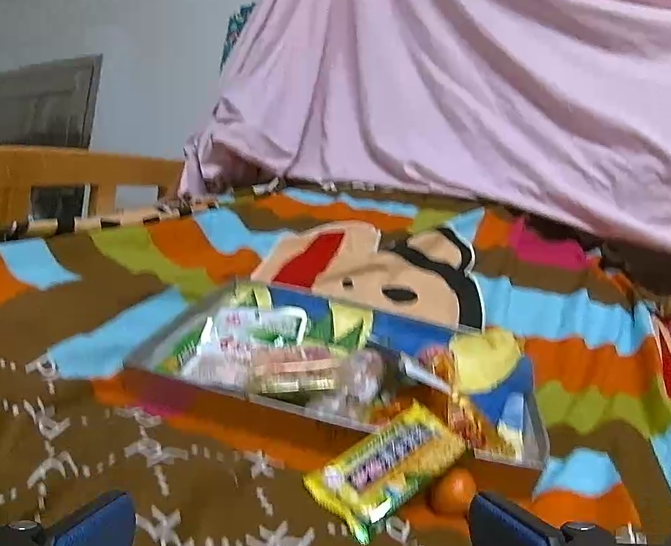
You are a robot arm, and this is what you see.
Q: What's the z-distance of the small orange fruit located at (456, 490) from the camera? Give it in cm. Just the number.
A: 32.1
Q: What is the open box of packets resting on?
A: The open box is resting on a colourful patterned blanket or cloth.
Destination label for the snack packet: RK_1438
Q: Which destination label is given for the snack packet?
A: The destination label for the snack packet is RK_1438.
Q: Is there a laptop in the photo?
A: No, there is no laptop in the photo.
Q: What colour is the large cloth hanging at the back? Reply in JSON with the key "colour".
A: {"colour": "pink"}
